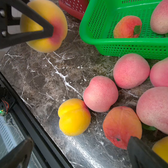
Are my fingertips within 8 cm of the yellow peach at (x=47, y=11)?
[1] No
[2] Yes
1
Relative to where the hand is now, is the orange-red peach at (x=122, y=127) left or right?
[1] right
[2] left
1
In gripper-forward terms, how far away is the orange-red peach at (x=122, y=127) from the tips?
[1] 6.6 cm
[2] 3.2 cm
1
